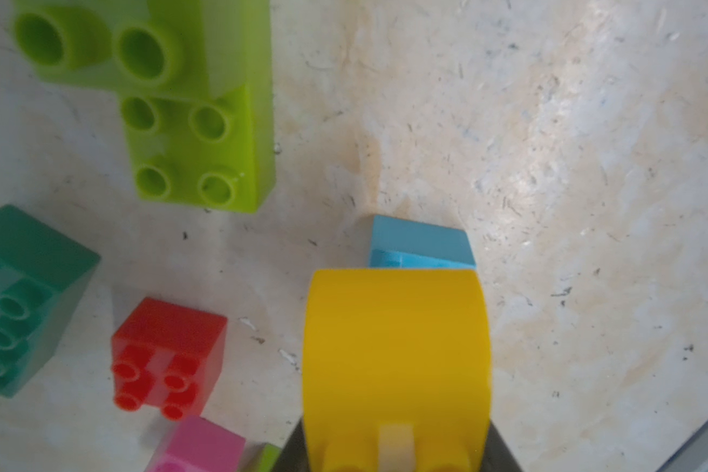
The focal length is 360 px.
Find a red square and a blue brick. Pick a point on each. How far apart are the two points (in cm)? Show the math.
Red square: at (168, 348), depth ≈ 12.2 cm
Blue brick: at (420, 241), depth ≈ 11.0 cm
Gap across the image ≈ 9.1 cm
Depth gap = 12.2 - 11.0 = 1.2 cm
Straight-line distance = √(gap across the image² + depth gap²) = √(9.1² + 1.2²) = 9.2 cm
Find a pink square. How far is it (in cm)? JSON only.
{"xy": [192, 461], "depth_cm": 15.5}
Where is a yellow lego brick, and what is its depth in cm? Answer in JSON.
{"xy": [395, 360], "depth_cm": 6.4}
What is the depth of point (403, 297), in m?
0.070
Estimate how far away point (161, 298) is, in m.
0.134
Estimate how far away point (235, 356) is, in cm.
14.8
